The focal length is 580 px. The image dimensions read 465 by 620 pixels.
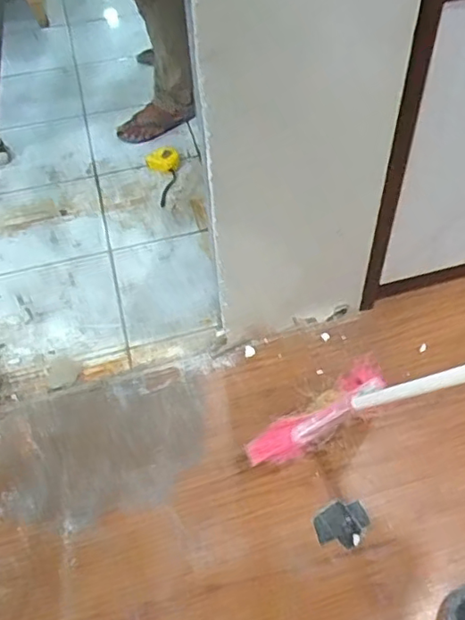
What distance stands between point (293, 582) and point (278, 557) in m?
0.045

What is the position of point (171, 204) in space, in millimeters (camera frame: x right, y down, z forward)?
(-160, -283, 1538)

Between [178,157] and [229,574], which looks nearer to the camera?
[229,574]

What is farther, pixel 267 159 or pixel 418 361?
pixel 418 361

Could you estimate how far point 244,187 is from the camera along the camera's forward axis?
0.905 metres

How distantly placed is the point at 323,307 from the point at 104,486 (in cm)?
55.3

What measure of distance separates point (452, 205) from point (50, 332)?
35.43 inches

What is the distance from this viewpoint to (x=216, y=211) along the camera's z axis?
0.919 m

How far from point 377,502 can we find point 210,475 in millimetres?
310

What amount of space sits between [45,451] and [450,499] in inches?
29.48

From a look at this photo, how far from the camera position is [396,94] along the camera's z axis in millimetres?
853

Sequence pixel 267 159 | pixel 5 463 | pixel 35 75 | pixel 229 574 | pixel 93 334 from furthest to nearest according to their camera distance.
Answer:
pixel 35 75
pixel 93 334
pixel 5 463
pixel 229 574
pixel 267 159

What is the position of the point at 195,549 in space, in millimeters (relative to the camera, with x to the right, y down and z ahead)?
(-61, 410, 1036)

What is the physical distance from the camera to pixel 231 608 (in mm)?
981

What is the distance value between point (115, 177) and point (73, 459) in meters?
0.818

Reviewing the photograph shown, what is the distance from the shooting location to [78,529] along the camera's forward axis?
3.487ft

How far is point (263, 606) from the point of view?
98.1cm

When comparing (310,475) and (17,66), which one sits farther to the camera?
(17,66)

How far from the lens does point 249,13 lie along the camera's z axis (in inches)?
26.19

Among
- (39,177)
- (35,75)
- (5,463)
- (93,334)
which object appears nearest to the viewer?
(5,463)

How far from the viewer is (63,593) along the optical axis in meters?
1.008

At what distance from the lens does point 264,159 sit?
87.1 centimetres

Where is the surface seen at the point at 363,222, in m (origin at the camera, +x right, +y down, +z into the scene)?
(0.247, -0.165, 1.066)
